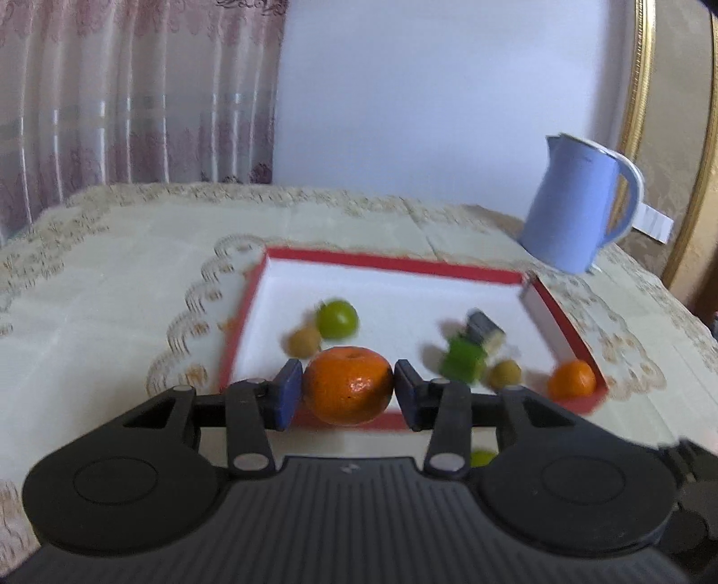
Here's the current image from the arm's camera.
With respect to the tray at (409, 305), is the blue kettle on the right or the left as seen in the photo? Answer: Right
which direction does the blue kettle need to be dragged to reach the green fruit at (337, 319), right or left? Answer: Left
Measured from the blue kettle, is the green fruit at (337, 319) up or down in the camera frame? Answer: Down
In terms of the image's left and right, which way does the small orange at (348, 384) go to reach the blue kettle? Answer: Right
